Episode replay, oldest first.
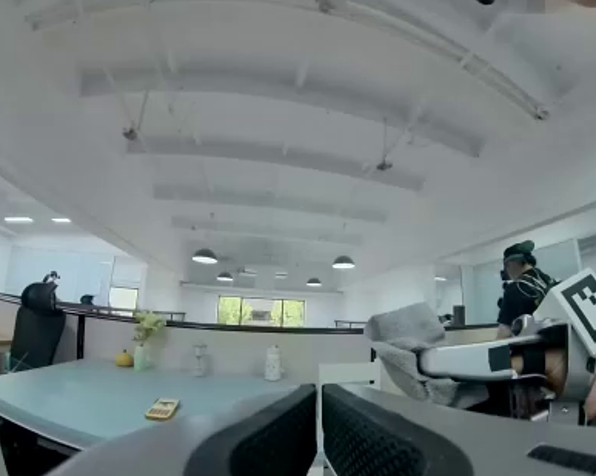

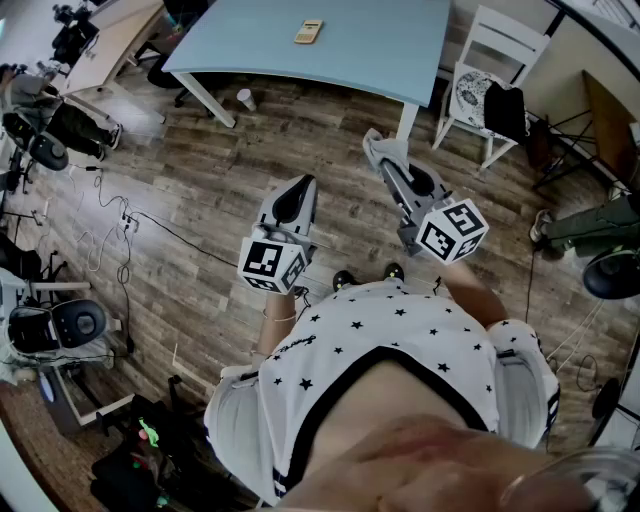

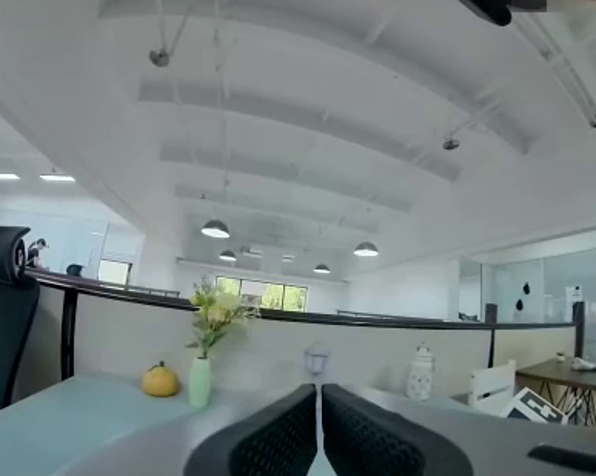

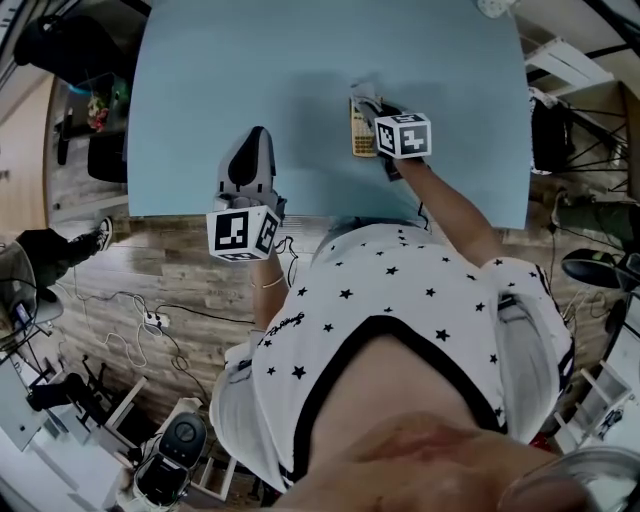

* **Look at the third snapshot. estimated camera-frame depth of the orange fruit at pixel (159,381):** 0.49 m
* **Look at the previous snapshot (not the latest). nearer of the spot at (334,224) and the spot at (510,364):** the spot at (510,364)
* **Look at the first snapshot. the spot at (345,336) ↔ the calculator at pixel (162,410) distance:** 1.04 m
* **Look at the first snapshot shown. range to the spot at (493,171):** 2.85 m
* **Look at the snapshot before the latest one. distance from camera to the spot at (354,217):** 5.73 m
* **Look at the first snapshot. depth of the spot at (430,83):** 2.30 m
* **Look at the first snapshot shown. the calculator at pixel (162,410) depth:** 0.54 m
